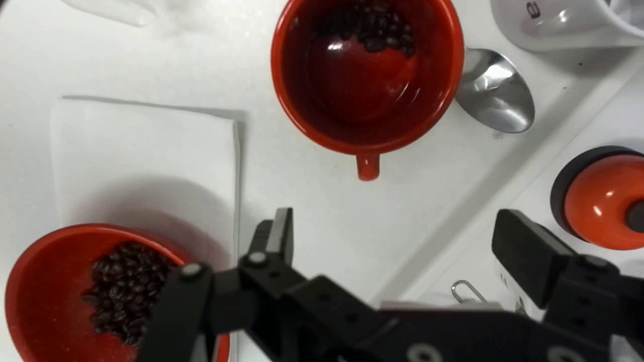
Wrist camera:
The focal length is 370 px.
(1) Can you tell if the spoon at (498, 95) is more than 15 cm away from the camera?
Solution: Yes
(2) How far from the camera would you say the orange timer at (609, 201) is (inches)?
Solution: 8.6 in
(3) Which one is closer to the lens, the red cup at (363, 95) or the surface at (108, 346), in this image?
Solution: The red cup at (363, 95)
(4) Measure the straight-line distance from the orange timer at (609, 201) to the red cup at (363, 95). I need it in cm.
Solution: 16.1 cm
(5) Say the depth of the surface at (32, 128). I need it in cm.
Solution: 28.6 cm
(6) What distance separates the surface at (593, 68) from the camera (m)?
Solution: 0.226 m
